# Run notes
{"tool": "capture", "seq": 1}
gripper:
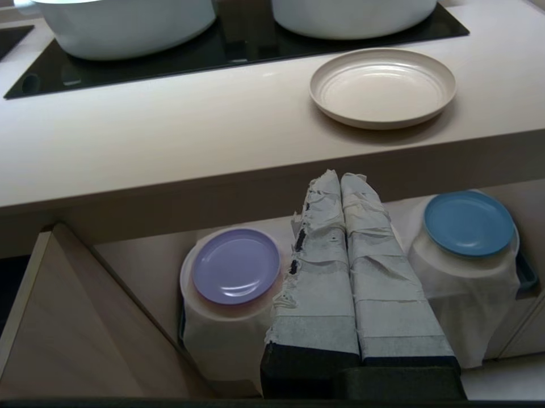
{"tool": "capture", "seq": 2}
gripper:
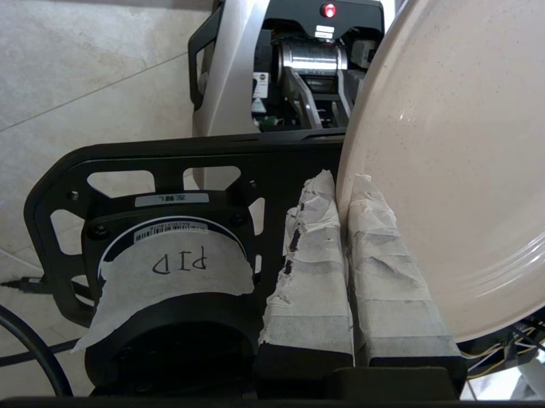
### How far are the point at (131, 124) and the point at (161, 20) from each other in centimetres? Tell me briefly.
approx 30.0 cm

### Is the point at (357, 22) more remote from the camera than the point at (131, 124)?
no

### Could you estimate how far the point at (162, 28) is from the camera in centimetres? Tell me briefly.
Roughly 97.3 cm.

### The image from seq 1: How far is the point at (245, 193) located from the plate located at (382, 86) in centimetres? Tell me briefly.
Roughly 26.2 cm in a straight line.

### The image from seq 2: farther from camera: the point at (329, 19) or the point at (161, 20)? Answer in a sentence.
I'd go with the point at (161, 20).

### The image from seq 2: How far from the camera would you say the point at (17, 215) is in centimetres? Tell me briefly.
About 117.9 cm.

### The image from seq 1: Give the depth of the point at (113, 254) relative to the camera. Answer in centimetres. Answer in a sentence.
I'd say 59.4 cm.

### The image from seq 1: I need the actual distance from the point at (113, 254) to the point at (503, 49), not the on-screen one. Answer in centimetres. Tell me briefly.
Somewhere around 70.0 cm.

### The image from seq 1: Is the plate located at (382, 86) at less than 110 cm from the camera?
yes

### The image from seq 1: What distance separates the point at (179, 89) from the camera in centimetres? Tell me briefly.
Maybe 61.4 cm.

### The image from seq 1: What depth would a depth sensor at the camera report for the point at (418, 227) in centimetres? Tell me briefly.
Close to 84.0 cm.

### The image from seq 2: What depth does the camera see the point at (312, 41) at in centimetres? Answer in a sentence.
It's about 87.4 cm away.

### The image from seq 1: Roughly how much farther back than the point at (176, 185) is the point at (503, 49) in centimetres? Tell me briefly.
About 10.6 cm further away.

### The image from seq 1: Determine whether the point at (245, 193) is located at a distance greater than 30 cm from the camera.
yes

